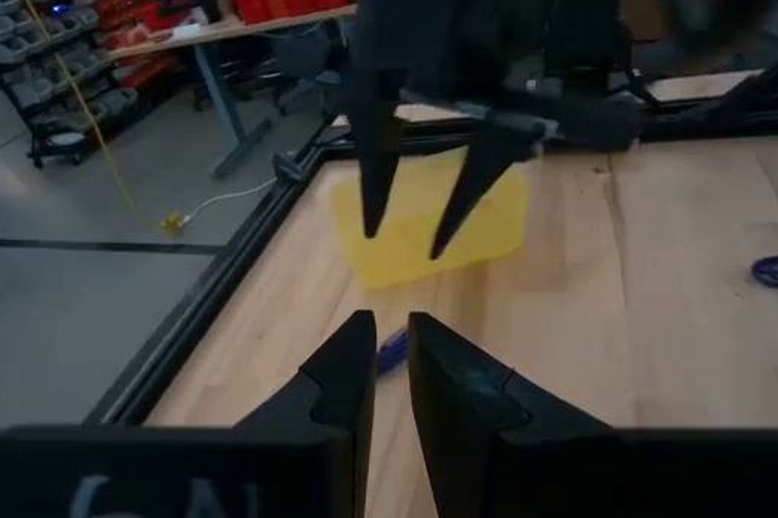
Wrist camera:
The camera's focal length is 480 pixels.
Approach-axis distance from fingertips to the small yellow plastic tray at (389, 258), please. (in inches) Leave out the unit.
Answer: 14
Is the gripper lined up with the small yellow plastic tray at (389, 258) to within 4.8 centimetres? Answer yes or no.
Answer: no
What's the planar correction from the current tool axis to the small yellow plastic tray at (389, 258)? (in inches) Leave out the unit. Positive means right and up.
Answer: [1, -4]
